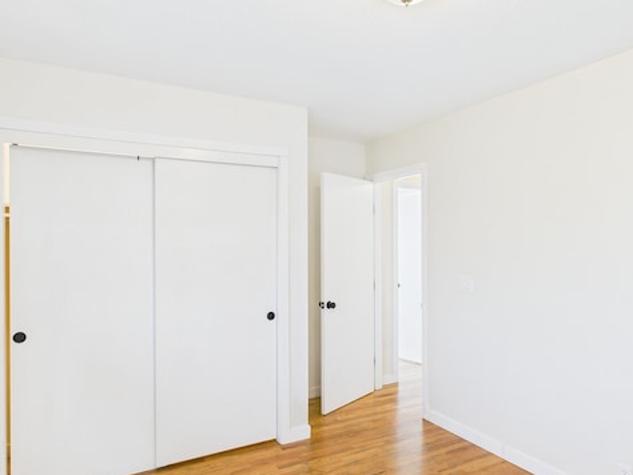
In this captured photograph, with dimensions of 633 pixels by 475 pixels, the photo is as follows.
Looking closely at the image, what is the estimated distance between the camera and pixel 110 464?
9.26 ft

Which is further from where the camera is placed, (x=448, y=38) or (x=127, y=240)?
(x=127, y=240)

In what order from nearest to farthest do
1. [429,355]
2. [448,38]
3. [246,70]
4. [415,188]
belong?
1. [448,38]
2. [246,70]
3. [429,355]
4. [415,188]

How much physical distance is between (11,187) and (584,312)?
3375mm

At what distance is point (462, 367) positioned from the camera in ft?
11.0

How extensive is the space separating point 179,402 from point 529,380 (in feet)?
7.62

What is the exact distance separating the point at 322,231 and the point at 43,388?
224 centimetres

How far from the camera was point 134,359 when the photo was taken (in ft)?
9.51

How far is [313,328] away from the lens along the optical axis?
425 centimetres

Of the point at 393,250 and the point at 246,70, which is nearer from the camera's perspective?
the point at 246,70

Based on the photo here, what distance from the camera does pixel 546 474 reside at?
2.65 meters

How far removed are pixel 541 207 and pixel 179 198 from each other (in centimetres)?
237

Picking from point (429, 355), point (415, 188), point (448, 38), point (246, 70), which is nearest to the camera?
point (448, 38)

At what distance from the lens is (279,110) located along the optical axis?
11.0ft

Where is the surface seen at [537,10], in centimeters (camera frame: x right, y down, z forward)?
(99, -101, 195)

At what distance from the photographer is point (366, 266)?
4215 millimetres

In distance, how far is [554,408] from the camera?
8.70 ft

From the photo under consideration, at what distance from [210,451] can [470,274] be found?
2.27 metres

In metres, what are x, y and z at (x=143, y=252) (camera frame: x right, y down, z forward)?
(-1.11, 0.10, 2.94)

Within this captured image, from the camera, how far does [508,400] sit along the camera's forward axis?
2960mm

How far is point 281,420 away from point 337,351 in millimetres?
851

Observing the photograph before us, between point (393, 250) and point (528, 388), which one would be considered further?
point (393, 250)

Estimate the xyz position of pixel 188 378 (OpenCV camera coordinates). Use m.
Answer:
(-0.86, 0.96, 3.04)
